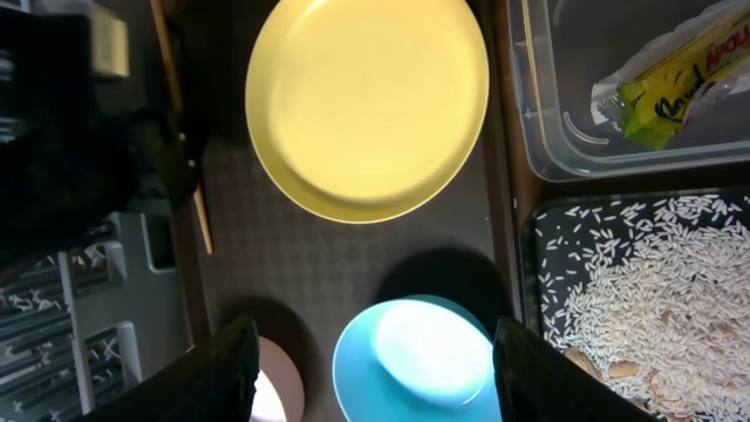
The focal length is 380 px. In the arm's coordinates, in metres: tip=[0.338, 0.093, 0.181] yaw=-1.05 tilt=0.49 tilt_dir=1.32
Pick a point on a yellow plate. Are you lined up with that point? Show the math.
Yellow plate: pixel (368, 88)
Spot straight below the gripper: (467, 236)
Gap right in the picture: about -0.074 m
Gap up in the picture: about 0.107 m
Picture right, in the arm's axes = (cos(yaw), sin(yaw)) = (cos(-1.05), sin(-1.05)) = (0.498, -0.867)
Picture up, in the arm's axes = (-sin(yaw), cos(yaw)) = (0.867, 0.498)
Move = gap right * picture right + gap up * picture up = -0.074 * (0.498, -0.867) + 0.107 * (0.867, 0.498) = (0.056, 0.117) m
New position = tip + move = (0.338, 0.093) + (0.056, 0.117) = (0.394, 0.210) m
Distance to move = sqrt(0.056^2 + 0.117^2) = 0.130 m
Lined up (within 0.02 m)? 0.130 >= 0.02, so no
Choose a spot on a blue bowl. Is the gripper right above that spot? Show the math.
Blue bowl: pixel (413, 356)
Spot straight below the gripper: (467, 236)
Gap right in the picture: about -0.038 m
Gap up in the picture: about -0.096 m
Picture right, in the arm's axes = (cos(yaw), sin(yaw)) = (cos(-1.05), sin(-1.05)) = (0.498, -0.867)
Picture up, in the arm's axes = (-sin(yaw), cos(yaw)) = (0.867, 0.498)
Move = gap right * picture right + gap up * picture up = -0.038 * (0.498, -0.867) + (-0.096) * (0.867, 0.498) = (-0.102, -0.015) m
New position = tip + move = (0.338, 0.093) + (-0.102, -0.015) = (0.236, 0.078) m
Distance to move = sqrt((-0.102)^2 + (-0.015)^2) = 0.103 m
Lined up (within 0.02 m)? 0.103 >= 0.02, so no
